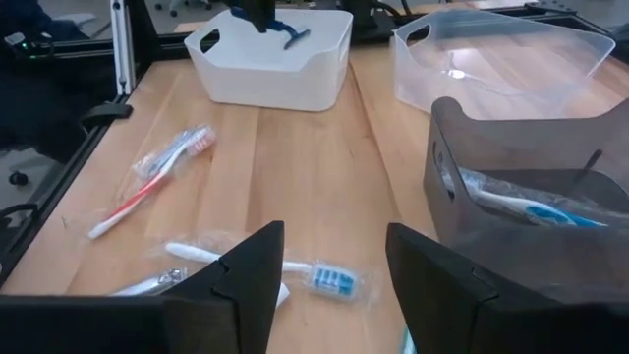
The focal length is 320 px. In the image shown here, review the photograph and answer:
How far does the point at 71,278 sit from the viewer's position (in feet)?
0.839

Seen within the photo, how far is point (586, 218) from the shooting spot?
249mm

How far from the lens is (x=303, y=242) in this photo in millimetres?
268

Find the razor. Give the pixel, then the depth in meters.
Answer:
(293, 34), 0.467 meters

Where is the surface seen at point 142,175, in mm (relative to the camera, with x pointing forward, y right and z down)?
(339, -180, -4)

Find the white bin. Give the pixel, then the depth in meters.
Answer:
(275, 68), 0.374 meters

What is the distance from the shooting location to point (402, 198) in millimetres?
297

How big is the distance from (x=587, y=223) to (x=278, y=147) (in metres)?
0.286

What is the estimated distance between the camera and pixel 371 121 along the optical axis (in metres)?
0.387

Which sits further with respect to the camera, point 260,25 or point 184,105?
point 184,105

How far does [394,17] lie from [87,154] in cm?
51.2

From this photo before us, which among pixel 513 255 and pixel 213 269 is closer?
pixel 213 269

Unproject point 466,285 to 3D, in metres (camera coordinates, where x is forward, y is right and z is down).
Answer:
(0.063, 0.031, 0.021)

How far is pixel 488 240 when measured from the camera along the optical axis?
19.9 centimetres

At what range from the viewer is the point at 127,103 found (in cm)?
45.4

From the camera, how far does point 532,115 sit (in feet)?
1.234

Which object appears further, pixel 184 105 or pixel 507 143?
pixel 184 105

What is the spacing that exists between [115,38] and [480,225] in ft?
1.778

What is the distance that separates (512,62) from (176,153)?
0.488m
